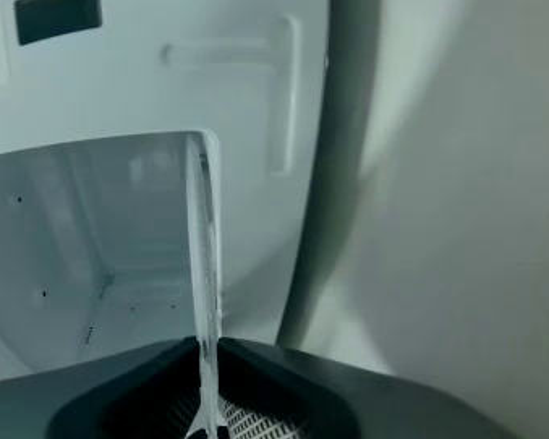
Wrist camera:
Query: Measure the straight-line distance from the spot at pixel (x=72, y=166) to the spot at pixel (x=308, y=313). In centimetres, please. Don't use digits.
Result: Thirty-four centimetres
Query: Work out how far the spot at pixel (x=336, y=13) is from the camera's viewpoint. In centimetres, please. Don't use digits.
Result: Seven centimetres
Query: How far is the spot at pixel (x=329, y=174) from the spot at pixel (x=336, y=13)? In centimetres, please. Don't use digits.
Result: Six centimetres
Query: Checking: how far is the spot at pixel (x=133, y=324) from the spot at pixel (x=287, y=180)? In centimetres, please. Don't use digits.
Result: Thirty-four centimetres
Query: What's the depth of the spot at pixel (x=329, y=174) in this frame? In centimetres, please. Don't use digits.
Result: Ten centimetres
